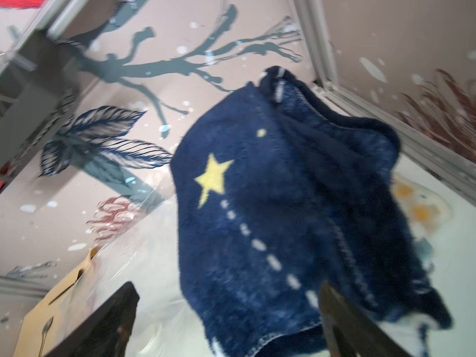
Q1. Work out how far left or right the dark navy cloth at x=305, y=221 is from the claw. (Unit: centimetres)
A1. Right by 6.8 centimetres

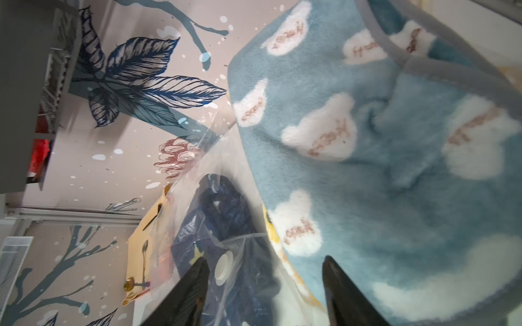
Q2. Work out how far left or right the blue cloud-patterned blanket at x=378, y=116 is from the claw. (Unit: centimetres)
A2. Right by 8.7 centimetres

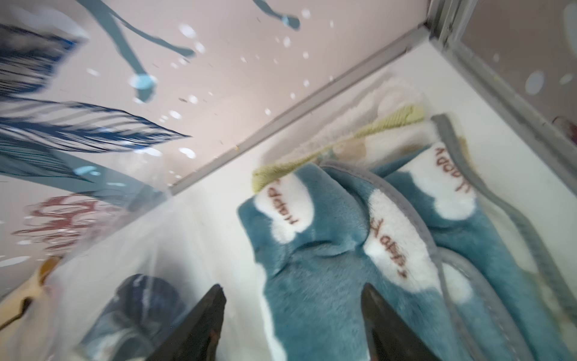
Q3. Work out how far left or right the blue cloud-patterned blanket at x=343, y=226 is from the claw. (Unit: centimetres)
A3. Right by 4.4 centimetres

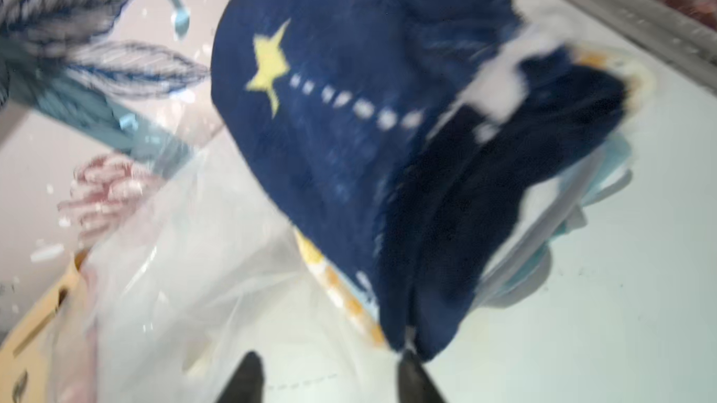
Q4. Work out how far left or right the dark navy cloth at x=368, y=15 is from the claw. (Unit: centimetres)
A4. Right by 2.8 centimetres

